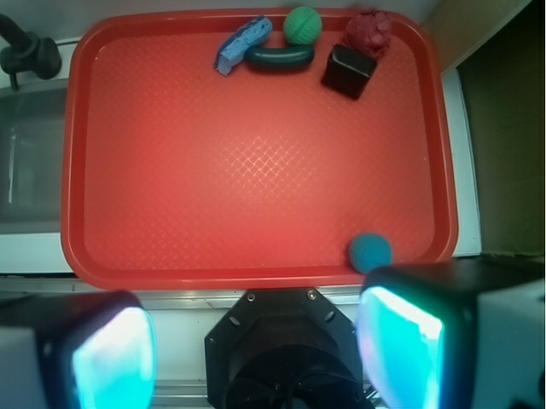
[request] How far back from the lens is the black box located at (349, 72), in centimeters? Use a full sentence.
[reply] The black box located at (349, 72) has a depth from the camera of 26.8 centimeters.
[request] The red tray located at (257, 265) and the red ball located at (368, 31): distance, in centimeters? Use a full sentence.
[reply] The real-world distance between the red tray located at (257, 265) and the red ball located at (368, 31) is approximately 26.5 centimeters.
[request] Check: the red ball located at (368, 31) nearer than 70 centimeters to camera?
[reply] yes
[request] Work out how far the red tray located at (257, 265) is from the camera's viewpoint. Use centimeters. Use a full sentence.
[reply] The red tray located at (257, 265) sits 28.8 centimeters from the camera.
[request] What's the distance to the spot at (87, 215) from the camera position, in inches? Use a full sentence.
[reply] From the lens, the spot at (87, 215) is about 11.3 inches away.
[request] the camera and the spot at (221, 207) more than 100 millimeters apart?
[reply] yes
